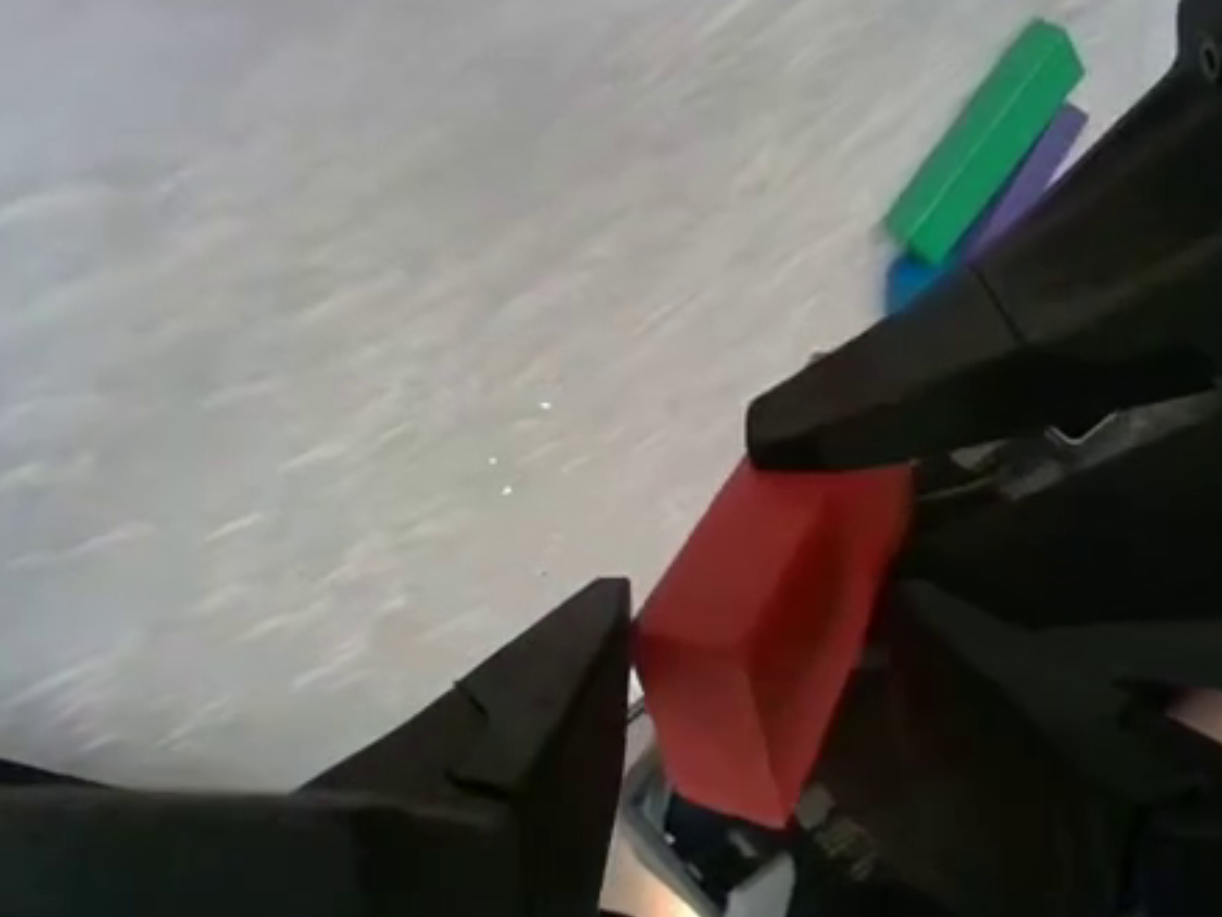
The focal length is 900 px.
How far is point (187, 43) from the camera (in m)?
0.192
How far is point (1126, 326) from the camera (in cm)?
9.4
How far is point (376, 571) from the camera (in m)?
0.319
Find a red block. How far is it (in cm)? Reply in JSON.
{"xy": [759, 609], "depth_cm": 9.6}
